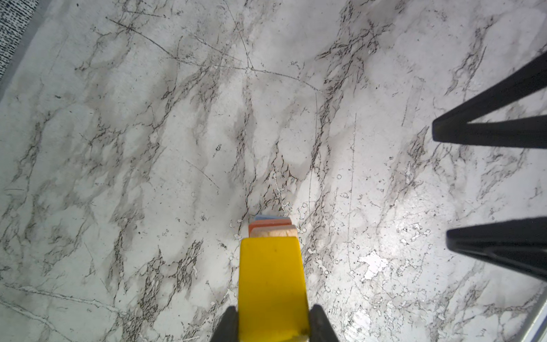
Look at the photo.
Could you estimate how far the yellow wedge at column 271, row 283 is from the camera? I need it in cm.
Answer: 10.0 centimeters
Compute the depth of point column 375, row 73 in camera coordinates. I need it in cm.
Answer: 29.3 centimeters
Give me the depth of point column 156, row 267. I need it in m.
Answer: 0.289 meters
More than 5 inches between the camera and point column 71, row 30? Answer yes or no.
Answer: yes
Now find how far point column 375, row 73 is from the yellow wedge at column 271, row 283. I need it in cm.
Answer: 27.8 centimeters
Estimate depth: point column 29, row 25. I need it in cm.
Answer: 31.0 centimeters
